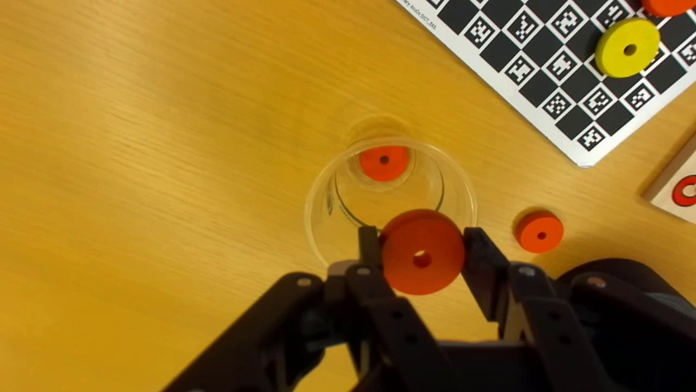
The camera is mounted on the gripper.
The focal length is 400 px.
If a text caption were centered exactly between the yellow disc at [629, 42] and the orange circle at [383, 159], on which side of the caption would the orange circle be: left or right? left
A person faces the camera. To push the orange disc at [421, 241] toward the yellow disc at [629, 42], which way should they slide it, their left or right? left
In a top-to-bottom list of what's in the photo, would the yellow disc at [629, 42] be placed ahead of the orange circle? yes
